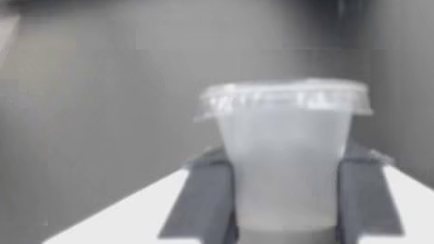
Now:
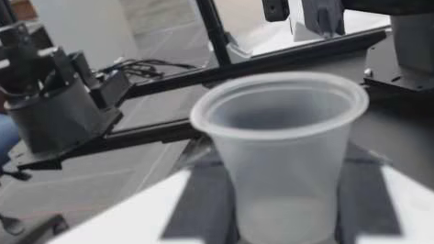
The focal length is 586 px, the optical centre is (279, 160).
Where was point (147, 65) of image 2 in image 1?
out of view
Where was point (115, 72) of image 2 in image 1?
out of view
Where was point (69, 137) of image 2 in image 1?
out of view
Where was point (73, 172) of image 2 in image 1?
out of view
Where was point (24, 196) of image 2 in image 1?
out of view
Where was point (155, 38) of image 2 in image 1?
out of view
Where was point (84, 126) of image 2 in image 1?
out of view
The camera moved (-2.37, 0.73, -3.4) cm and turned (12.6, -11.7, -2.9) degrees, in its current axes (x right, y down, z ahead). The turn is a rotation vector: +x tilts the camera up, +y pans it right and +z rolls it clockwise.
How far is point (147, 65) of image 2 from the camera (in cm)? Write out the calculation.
In image 1: out of view, so can't triangulate
Estimated depth ~ 94.4 cm
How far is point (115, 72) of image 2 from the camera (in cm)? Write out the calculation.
In image 1: out of view, so can't triangulate
Estimated depth ~ 88.3 cm
